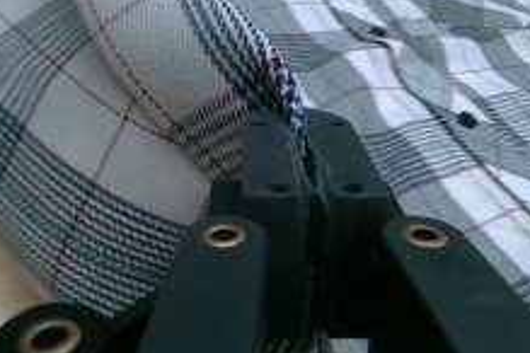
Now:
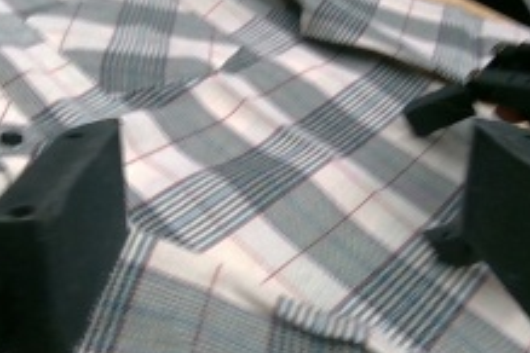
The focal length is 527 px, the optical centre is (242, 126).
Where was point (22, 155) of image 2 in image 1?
[398, 41]
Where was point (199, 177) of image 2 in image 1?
[521, 94]
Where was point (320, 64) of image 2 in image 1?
out of view
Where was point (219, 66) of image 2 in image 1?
[525, 25]
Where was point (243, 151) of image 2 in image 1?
out of view
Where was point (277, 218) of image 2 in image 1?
out of view
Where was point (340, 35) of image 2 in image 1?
out of view
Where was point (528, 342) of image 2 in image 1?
out of view
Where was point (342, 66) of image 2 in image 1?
out of view
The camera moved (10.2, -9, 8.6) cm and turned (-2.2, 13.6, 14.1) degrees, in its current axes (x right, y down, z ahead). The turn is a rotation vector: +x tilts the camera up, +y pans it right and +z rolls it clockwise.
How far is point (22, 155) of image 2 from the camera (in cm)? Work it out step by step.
In image 1: (398, 41)
Lens distortion: small
Corrected for the turn = (398, 41) rotated by (2.2, -13.6, -14.1) degrees = (244, 4)
Shift in x = 244 - 22 = 222 px
Pixels from centre = 244 - 242 = 2 px
Depth = (focal length × move right - pixels from centre × move ahead) / shift = (527 × 10.2 - 2 × 8.6) / 222 = (5375.4 - 17.2) / 222 = 5358.2 / 222 = 24.1 cm
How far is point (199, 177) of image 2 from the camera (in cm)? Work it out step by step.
In image 1: (521, 94)
Lens distortion: small
Corrected for the turn = (521, 94) rotated by (2.2, -13.6, -14.1) degrees = (362, 30)
Shift in x = 362 - 199 = 163 px
Pixels from centre = 362 - 242 = 120 px
Depth = (focal length × move right - pixels from centre × move ahead) / shift = (527 × 10.2 - 120 × 8.6) / 163 = (5375.4 - 1032) / 163 = 4343.4 / 163 = 26.6 cm
